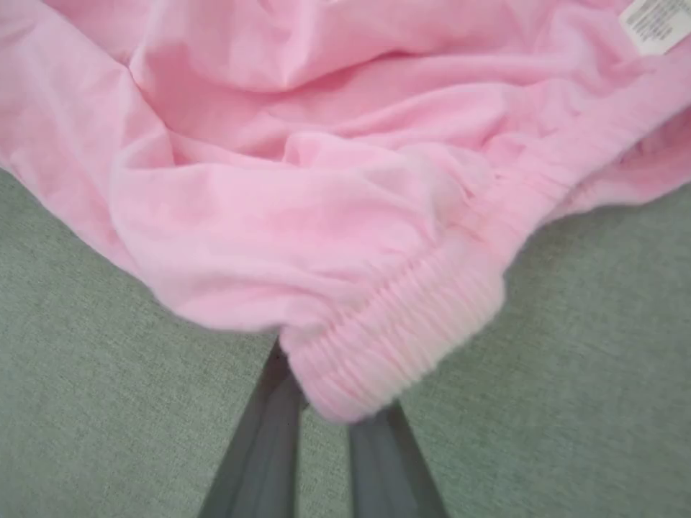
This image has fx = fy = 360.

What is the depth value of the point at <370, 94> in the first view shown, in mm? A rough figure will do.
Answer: 151
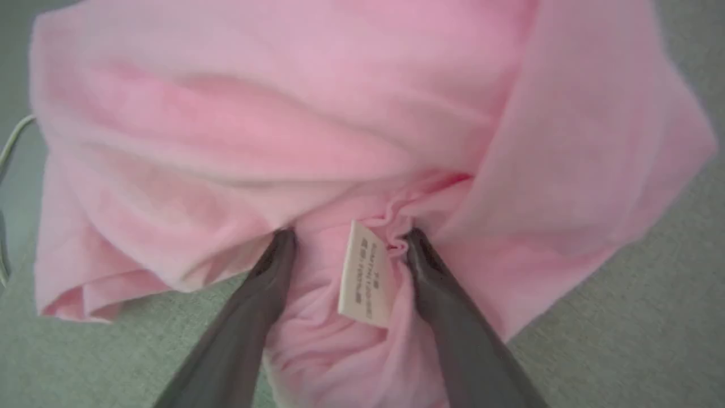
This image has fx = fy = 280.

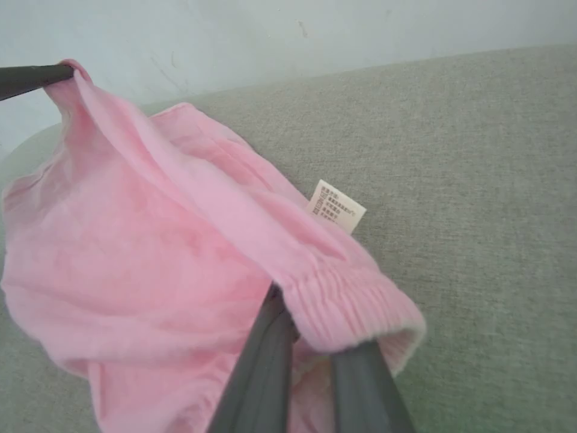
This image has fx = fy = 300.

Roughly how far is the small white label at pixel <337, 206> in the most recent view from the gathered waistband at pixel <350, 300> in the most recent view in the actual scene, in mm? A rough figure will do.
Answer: 73
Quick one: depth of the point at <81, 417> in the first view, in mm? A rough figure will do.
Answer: 158
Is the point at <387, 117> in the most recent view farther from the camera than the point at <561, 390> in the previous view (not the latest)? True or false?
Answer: true
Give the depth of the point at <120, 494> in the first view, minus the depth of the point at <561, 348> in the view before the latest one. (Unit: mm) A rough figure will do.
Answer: 40
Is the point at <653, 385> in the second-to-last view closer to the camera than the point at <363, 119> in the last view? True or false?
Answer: true
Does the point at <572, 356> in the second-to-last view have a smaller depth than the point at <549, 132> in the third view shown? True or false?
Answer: true
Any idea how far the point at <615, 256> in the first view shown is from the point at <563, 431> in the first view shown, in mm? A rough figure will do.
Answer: 72
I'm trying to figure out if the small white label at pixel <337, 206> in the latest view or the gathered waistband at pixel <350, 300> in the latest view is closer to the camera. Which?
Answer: gathered waistband
